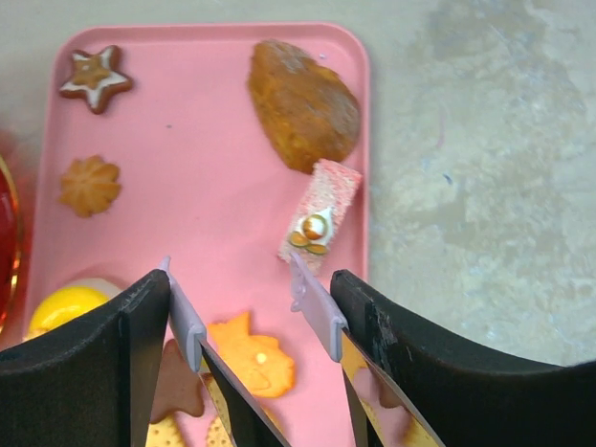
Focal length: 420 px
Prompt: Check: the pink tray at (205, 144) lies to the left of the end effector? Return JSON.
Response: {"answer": true}

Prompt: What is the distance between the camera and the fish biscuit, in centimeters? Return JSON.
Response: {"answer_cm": 25.3}

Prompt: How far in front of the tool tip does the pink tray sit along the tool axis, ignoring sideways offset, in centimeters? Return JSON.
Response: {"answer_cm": 14.6}

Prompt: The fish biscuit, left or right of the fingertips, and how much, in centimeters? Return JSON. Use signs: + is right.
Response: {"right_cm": 0.2}

